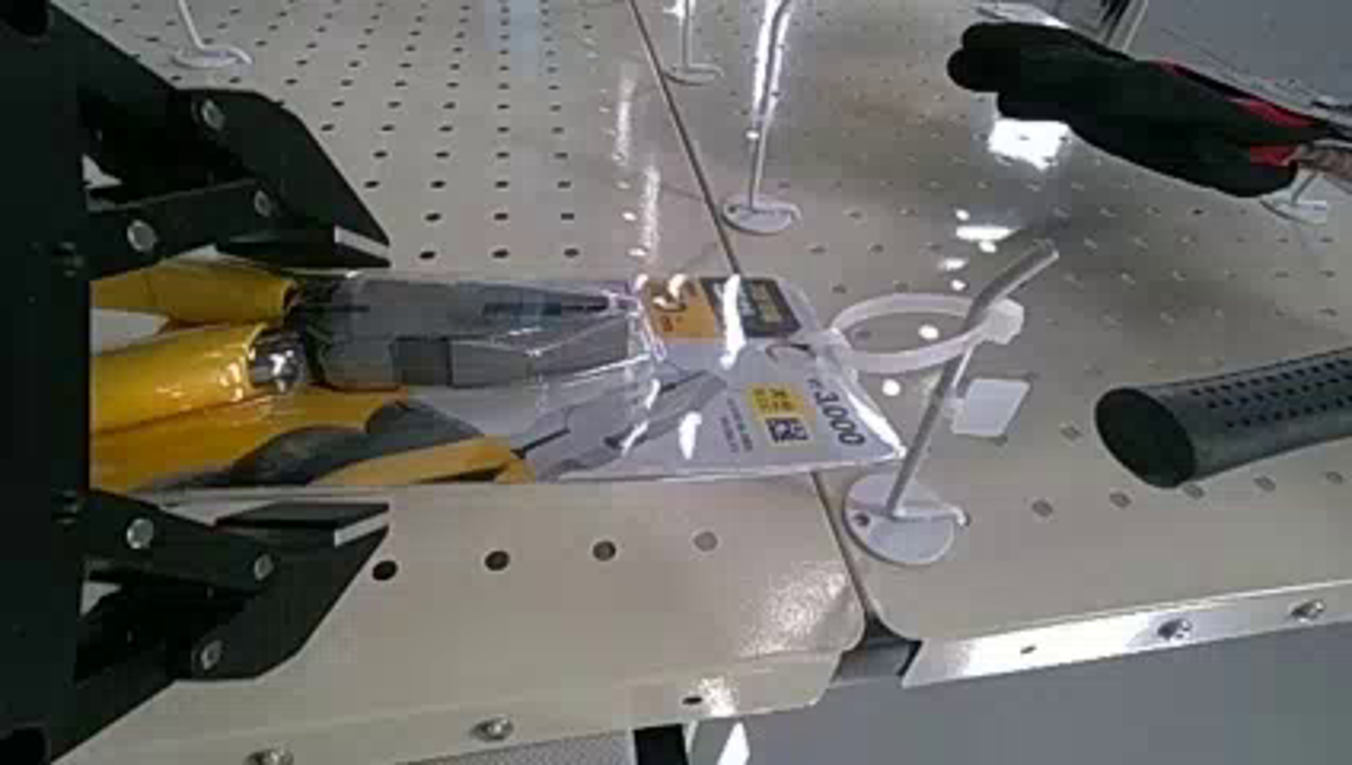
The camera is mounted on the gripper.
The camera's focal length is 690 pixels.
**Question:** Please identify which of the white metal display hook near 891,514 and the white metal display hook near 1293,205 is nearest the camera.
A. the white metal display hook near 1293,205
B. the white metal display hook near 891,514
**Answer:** B

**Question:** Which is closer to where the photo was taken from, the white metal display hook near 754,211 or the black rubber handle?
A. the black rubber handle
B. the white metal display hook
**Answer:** A

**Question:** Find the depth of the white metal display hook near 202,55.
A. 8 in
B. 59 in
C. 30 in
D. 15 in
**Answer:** D

